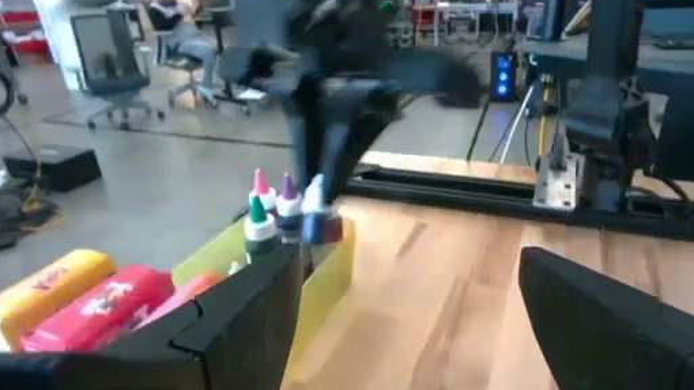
The distance from the camera to point (453, 151) is 120.8 inches.
In the real scene, point (453, 151) and point (108, 91) are separated by 129.2 inches, point to point.
Comparing point (325, 83) and point (611, 161), the more distant object is point (611, 161).
